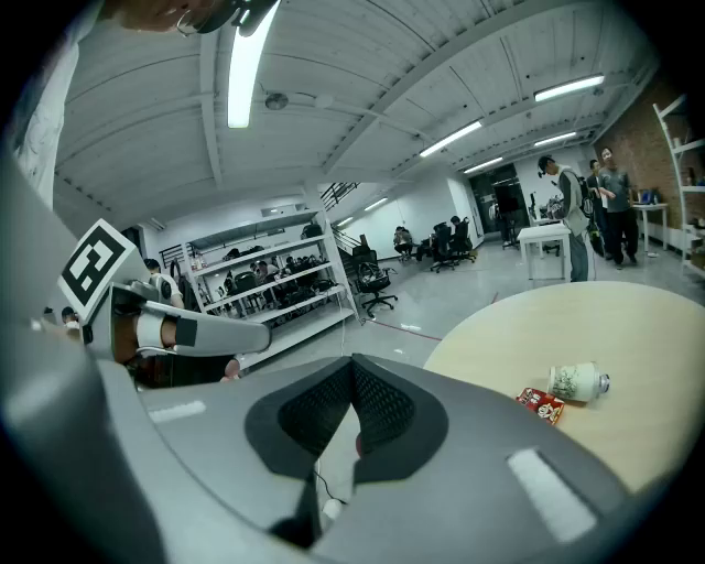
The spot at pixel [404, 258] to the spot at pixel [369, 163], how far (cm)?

Roughly 328.4 cm in a straight line.

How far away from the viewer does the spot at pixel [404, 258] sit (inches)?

It's roughly 221.0 in from the lens.

